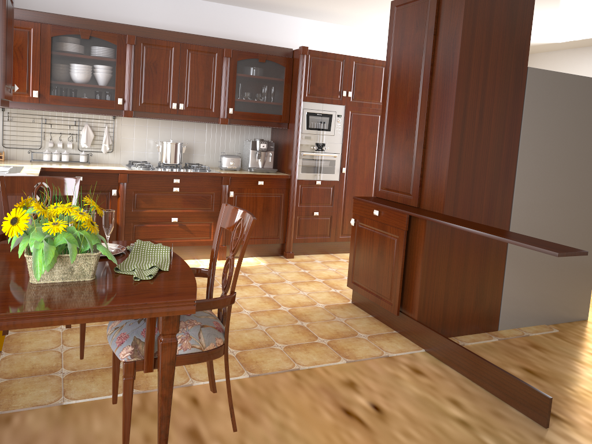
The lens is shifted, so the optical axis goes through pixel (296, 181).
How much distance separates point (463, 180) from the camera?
10.3 feet

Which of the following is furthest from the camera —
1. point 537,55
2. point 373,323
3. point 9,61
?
point 537,55

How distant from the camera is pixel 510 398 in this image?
2.46 metres

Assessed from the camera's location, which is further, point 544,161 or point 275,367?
point 544,161

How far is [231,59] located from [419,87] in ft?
6.69

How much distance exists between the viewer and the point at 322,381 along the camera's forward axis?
2577 millimetres

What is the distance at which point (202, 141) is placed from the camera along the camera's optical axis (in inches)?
203

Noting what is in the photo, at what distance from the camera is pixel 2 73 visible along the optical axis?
9.21ft

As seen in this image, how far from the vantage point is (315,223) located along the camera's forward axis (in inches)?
203

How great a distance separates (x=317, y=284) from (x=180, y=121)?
2.12 m

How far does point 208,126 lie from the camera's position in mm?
5167

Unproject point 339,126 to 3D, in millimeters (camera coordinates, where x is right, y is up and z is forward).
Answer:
(440, 547, 5151)

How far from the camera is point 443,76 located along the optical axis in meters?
3.15

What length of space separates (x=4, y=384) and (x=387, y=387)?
1796 millimetres

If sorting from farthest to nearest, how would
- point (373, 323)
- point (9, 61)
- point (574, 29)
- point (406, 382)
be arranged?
point (574, 29), point (373, 323), point (9, 61), point (406, 382)

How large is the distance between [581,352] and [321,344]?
64.7 inches

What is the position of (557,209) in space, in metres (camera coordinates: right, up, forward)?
(1.81, -0.20, 3.54)

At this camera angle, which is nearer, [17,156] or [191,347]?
[191,347]

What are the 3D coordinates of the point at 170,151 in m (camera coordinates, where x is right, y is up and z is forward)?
(-1.14, 0.27, 4.65)

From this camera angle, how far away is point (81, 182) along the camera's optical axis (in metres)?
4.19

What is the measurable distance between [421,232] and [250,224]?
5.53 feet

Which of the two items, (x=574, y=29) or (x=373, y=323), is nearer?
(x=373, y=323)

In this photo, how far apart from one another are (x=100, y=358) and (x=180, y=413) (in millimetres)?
678
